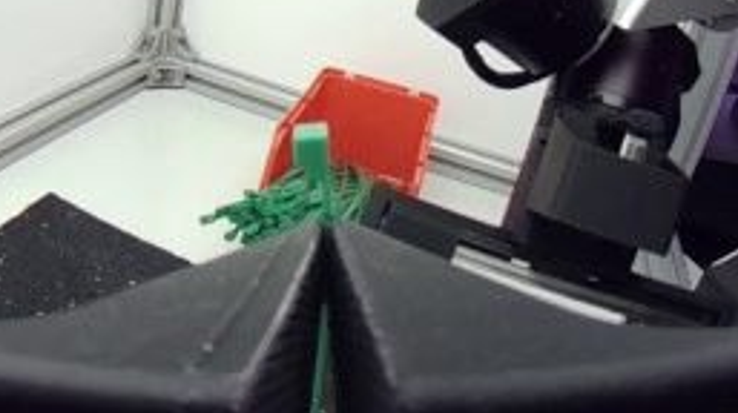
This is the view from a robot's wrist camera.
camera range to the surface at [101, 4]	77 cm
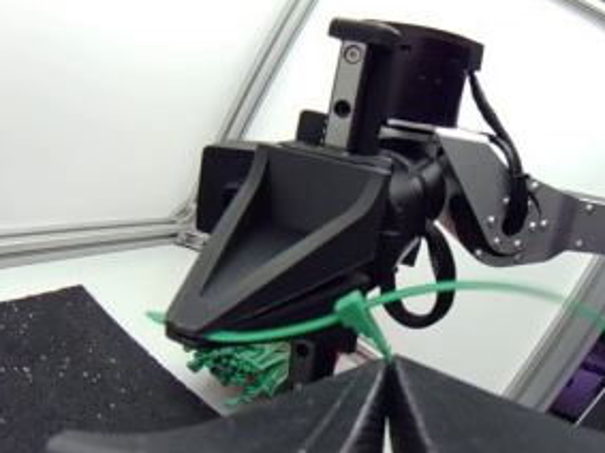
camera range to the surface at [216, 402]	57 cm
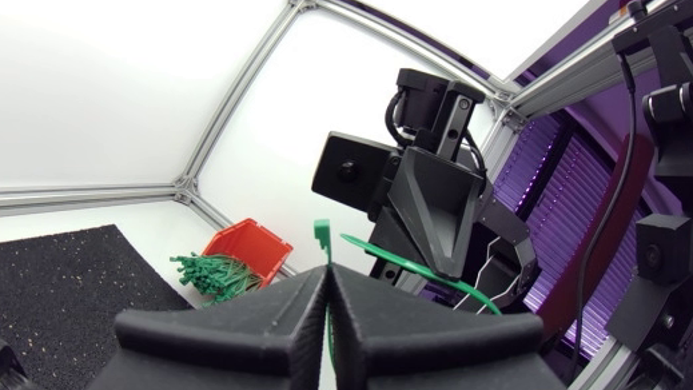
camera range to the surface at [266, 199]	87 cm
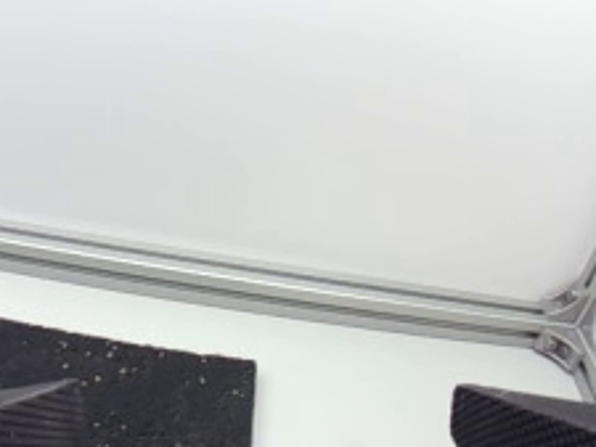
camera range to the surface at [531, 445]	8 cm
